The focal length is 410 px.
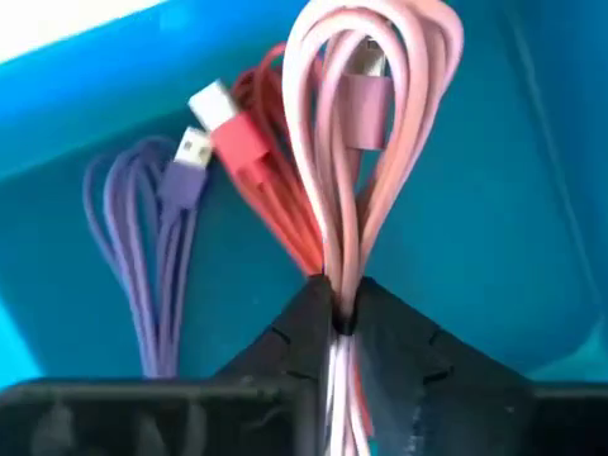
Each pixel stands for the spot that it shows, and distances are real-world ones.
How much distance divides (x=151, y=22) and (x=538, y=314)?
0.194 metres

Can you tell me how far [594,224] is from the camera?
168mm

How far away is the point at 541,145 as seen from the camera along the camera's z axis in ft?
0.574

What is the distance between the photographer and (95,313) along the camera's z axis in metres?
0.164

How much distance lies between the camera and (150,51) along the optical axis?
0.137 meters

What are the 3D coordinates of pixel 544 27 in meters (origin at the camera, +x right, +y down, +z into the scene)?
(0.090, -0.075, 0.152)

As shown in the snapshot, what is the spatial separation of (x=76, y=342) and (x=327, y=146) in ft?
0.448

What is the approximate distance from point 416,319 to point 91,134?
138mm

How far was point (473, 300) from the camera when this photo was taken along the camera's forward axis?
184 mm

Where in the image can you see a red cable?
[264, 171]

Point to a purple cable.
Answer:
[131, 234]

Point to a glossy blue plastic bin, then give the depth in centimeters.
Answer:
(504, 217), 18.3 centimeters

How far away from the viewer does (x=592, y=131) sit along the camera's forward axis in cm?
15.3

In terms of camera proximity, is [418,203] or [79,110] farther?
[418,203]

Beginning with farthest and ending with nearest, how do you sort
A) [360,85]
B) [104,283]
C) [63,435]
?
[104,283] > [360,85] > [63,435]

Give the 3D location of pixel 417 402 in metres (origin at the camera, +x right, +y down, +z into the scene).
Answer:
(0.017, 0.025, 0.059)

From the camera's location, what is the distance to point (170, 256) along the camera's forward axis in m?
0.158

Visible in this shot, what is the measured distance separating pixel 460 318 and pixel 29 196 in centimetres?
18.5

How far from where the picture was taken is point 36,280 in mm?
160

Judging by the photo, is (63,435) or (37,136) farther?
(37,136)
